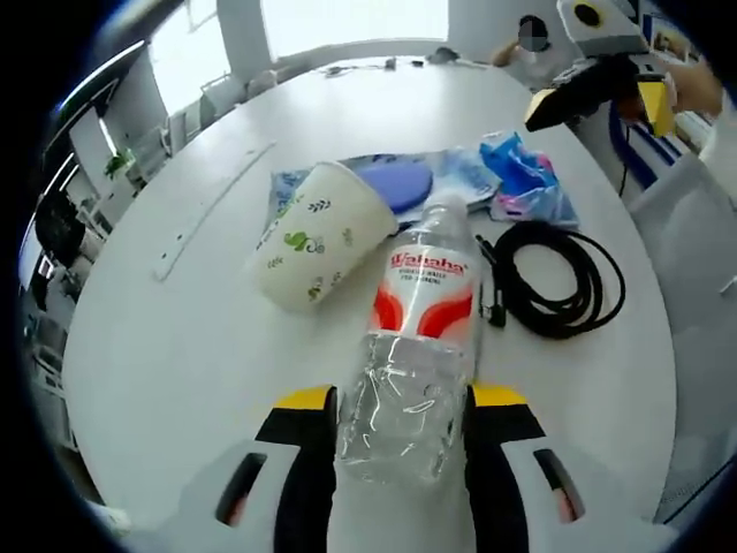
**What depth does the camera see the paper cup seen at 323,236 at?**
It's 12.2cm away.

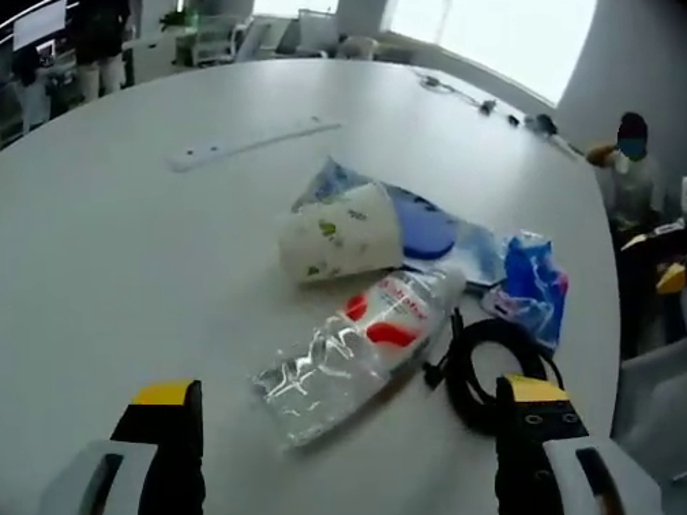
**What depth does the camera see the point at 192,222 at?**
It's 25.2cm away.

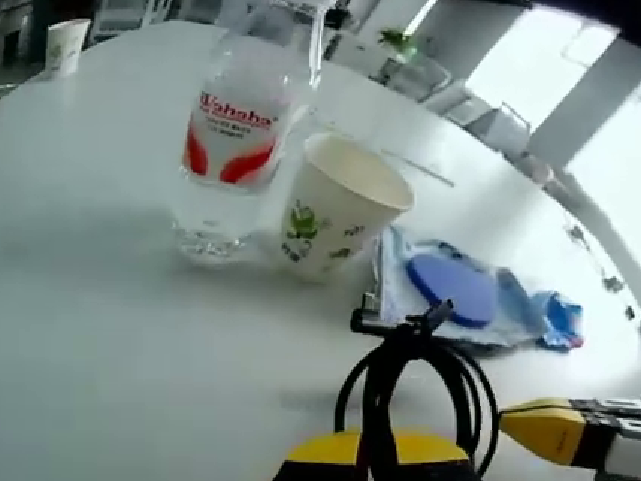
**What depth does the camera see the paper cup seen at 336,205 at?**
It's 16.9cm away.

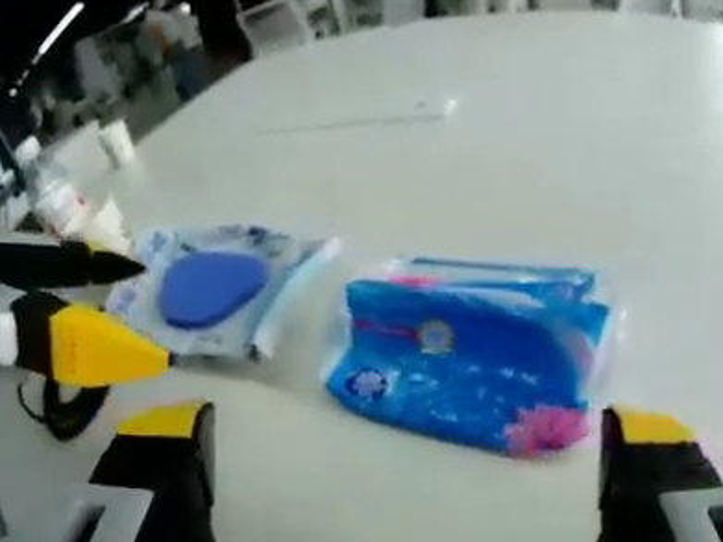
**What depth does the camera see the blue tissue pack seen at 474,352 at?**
It's 18.4cm away.

